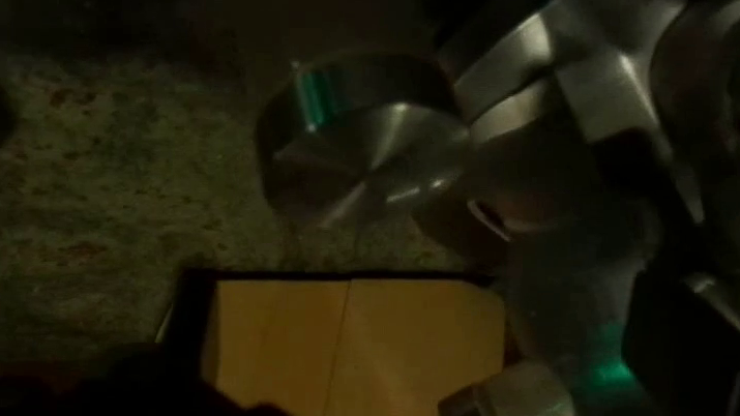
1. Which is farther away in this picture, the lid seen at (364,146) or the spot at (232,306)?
the spot at (232,306)
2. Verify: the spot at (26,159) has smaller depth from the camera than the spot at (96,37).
no
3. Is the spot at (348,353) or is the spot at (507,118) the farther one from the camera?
the spot at (348,353)
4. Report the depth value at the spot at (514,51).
about 23.4 centimeters
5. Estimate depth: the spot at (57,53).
about 22.3 centimeters
